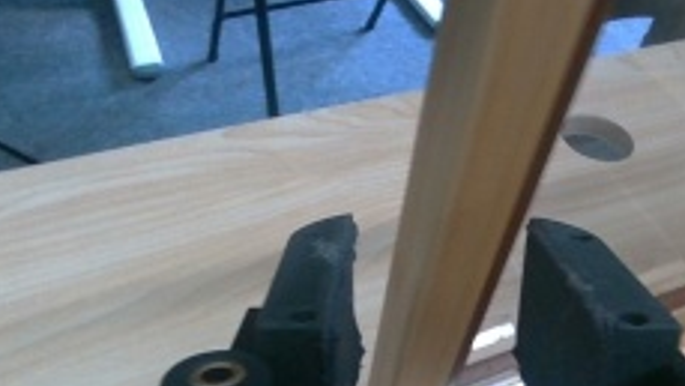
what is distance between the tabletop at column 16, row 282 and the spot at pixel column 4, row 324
1.0 in.
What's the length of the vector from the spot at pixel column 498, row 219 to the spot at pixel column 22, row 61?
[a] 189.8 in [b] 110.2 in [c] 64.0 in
[c] 64.0 in
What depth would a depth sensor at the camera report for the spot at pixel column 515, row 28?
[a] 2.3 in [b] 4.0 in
[b] 4.0 in
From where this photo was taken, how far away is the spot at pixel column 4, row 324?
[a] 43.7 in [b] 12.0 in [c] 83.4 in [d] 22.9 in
[b] 12.0 in
